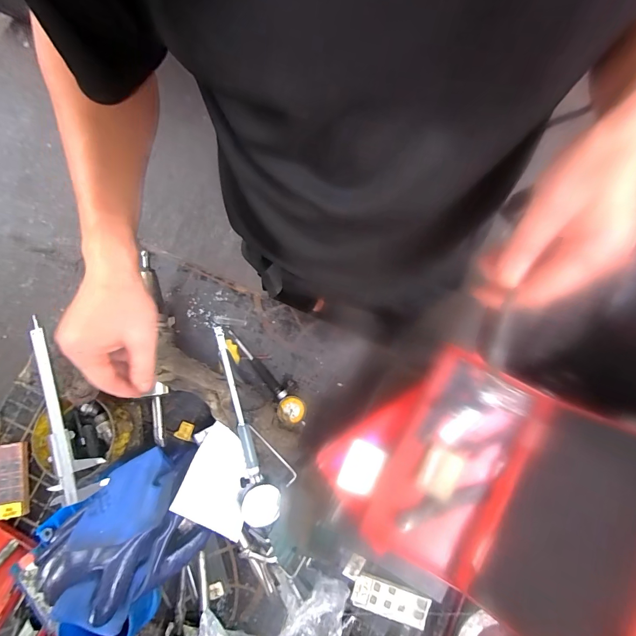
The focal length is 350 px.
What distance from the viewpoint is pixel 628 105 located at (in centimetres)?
21.8

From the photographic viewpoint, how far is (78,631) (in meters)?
0.395

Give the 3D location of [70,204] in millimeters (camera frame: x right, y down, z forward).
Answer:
(-971, -442, 1395)

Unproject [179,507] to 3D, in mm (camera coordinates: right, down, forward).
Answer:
(-169, 231, 417)

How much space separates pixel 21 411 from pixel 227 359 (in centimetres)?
32.0

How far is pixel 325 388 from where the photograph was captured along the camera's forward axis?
51.0 centimetres

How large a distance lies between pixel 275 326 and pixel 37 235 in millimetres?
1313

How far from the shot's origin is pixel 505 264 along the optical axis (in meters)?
0.260

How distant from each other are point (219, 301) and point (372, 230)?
0.310 m

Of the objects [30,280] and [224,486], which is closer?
[224,486]

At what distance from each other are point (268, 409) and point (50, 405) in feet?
0.895

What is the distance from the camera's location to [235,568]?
0.464 meters

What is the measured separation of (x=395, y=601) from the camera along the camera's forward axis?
447 millimetres

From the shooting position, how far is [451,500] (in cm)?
40.8

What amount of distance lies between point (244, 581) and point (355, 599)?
15.0cm

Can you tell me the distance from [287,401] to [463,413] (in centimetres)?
23.2

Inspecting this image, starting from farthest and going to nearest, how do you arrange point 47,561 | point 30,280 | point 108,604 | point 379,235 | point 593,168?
1. point 30,280
2. point 47,561
3. point 108,604
4. point 379,235
5. point 593,168

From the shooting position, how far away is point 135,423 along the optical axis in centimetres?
48.0

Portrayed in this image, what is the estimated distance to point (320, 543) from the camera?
0.418m

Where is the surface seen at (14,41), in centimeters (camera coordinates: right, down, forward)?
(-118.2, -107.2, 141.2)

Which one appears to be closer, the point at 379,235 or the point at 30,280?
the point at 379,235

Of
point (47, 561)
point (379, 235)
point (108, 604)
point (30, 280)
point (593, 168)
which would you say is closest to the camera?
point (593, 168)

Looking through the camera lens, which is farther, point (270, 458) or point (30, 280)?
point (30, 280)
